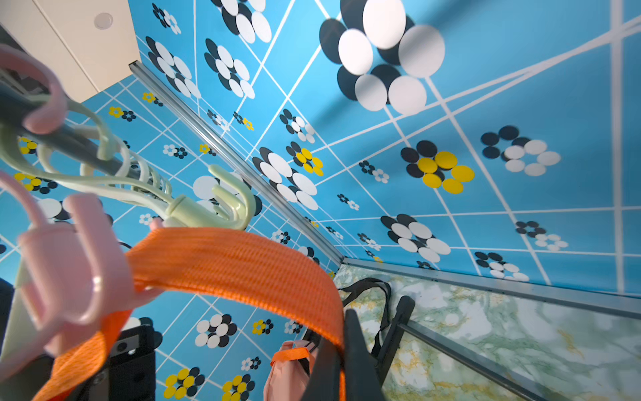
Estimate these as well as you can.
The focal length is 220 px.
* **the surface at (400, 198) z-depth:** 47.6 cm.
* **the surface at (260, 18) z-depth:** 35.3 cm.
* **the surface at (396, 138) z-depth:** 37.3 cm.
* **the surface at (495, 294) z-depth:** 43.8 cm.
